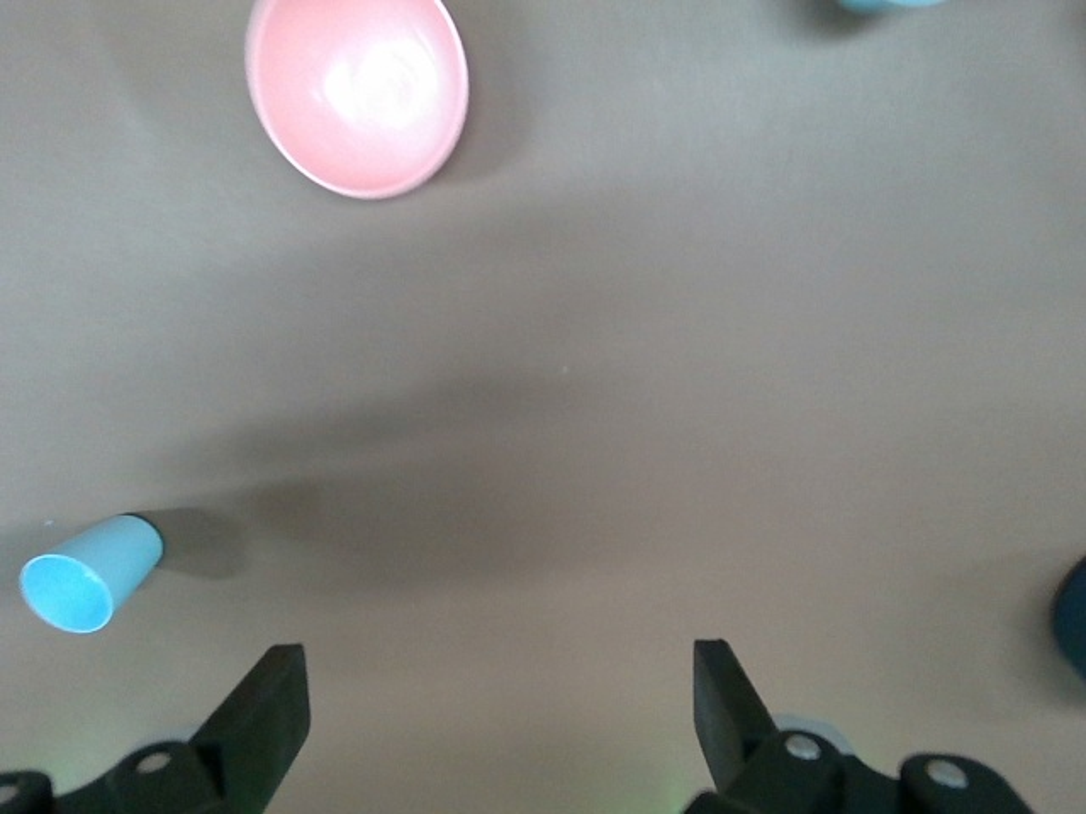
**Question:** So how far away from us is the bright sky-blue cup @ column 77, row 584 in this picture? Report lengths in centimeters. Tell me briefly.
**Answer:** The depth of the bright sky-blue cup @ column 77, row 584 is 57.5 cm.

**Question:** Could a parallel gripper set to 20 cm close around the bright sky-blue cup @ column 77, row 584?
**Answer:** Yes

